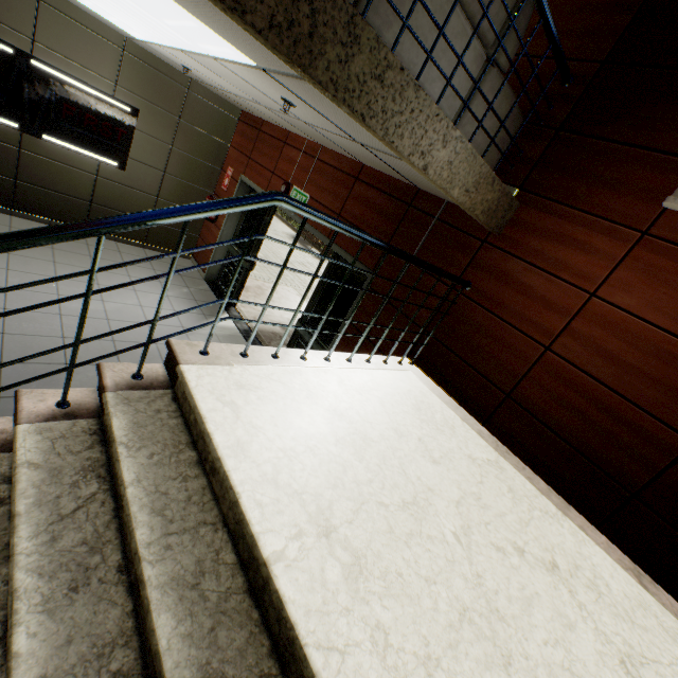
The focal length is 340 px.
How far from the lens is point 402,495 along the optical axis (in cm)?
173

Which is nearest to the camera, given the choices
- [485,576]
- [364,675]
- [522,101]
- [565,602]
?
[364,675]

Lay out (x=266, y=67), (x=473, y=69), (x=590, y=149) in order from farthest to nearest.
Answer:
1. (x=590, y=149)
2. (x=473, y=69)
3. (x=266, y=67)

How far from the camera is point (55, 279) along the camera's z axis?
1325 millimetres

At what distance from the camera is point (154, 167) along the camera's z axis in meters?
6.43

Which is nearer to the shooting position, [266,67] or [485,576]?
[485,576]

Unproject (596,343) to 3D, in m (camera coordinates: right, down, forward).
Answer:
(1.90, 0.04, 2.50)

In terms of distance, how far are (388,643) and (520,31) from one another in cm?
349

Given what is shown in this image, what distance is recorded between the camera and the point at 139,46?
17.7ft

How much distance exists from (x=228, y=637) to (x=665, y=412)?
9.12 feet

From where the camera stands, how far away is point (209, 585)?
1148 mm

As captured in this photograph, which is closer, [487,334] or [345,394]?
[345,394]

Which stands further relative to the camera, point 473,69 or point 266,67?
point 473,69

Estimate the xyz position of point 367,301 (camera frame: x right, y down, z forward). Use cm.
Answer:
(34, -45, 407)

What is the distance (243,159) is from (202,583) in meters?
6.99

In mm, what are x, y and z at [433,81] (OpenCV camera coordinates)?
(608, -1654, 2174)

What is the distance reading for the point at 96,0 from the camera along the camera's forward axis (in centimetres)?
328

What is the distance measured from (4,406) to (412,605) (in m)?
3.64

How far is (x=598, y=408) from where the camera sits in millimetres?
2465

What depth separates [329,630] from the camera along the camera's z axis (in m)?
1.04

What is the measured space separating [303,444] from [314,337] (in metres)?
0.88

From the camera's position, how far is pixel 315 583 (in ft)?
3.76

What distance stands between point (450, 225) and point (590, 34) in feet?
5.58
